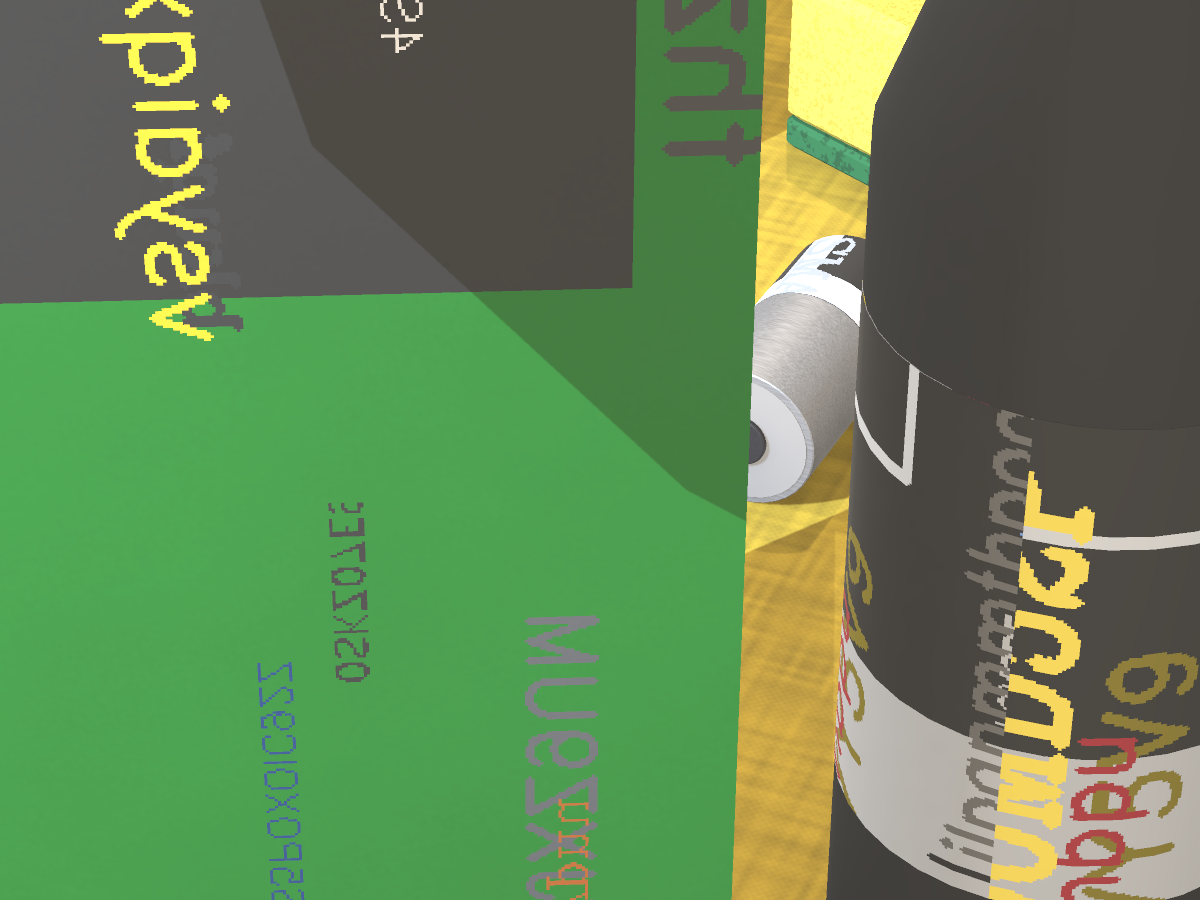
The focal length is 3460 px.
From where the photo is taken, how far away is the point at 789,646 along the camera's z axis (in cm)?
55.9

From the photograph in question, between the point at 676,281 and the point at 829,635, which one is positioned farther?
the point at 829,635

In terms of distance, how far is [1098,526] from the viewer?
1.356ft

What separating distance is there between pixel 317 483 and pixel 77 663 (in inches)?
1.33

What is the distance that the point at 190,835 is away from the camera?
0.38 metres

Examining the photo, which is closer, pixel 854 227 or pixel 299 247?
pixel 299 247

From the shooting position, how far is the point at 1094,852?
44.2 centimetres

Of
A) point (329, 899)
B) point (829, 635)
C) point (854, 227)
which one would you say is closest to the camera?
point (329, 899)

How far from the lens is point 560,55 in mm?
324

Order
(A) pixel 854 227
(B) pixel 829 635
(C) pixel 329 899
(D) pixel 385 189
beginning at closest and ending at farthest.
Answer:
(D) pixel 385 189 < (C) pixel 329 899 < (B) pixel 829 635 < (A) pixel 854 227

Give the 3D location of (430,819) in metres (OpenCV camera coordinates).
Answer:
(-0.018, 0.040, 0.376)

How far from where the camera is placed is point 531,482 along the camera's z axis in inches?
13.83

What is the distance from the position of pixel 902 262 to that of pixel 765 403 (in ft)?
0.55

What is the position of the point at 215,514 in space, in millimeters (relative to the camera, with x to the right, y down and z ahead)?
(-39, 7, 351)

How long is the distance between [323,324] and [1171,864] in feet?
0.53

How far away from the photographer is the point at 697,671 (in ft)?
1.20

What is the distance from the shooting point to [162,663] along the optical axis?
36.2cm

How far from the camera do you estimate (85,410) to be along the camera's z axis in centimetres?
34.3

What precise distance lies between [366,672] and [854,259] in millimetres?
260

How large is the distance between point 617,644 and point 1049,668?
82 mm

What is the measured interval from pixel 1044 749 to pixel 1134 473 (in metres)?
0.04

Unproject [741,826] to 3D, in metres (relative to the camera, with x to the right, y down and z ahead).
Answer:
(0.021, 0.057, 0.522)
